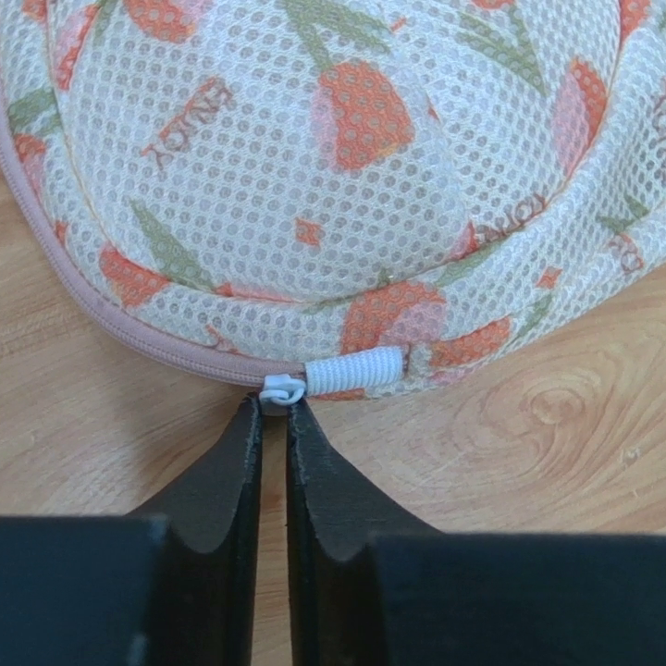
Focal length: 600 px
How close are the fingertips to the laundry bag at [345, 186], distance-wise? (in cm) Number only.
5.7
